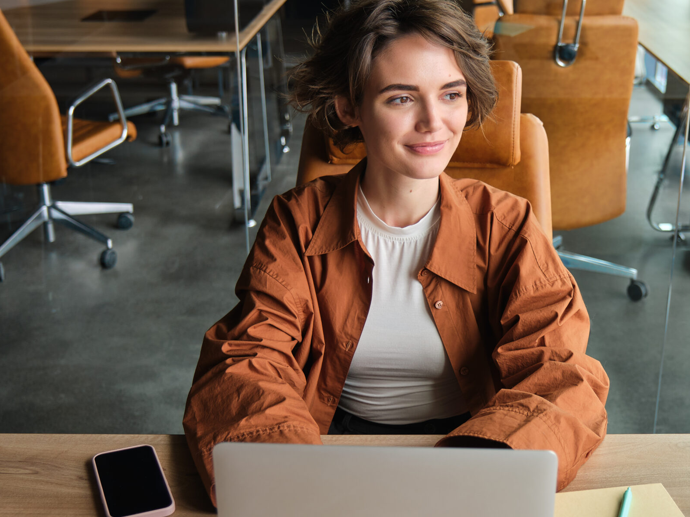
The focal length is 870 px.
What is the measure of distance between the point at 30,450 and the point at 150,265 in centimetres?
162

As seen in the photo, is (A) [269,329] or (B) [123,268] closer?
(A) [269,329]

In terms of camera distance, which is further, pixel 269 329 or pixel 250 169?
pixel 250 169

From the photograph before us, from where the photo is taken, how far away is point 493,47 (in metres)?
2.23

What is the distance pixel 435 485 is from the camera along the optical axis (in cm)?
79

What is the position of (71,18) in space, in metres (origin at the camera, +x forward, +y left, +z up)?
(2.62, 0.79, 0.70)

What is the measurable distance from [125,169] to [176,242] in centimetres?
28

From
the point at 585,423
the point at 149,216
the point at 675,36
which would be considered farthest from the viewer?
the point at 149,216

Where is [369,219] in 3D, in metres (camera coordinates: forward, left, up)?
(1.43, -0.04, 0.06)

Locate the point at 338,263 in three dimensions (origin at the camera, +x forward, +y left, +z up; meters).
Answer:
(1.41, 0.01, -0.01)

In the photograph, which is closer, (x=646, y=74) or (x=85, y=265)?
(x=646, y=74)

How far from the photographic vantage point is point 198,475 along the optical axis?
1.15m

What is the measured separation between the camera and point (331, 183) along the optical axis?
4.88 ft

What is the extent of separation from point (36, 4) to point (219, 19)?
1.80ft

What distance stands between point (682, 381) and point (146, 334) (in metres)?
1.67

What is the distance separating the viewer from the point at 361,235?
4.63 ft

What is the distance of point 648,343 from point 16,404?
6.26 ft

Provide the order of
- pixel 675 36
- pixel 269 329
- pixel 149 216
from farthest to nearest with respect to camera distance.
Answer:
pixel 149 216 > pixel 675 36 > pixel 269 329

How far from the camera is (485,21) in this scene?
2.26 metres

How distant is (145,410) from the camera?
2.67 m

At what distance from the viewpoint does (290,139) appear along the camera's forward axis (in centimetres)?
245

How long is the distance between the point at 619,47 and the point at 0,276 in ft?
6.53

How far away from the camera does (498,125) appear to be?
1.66m
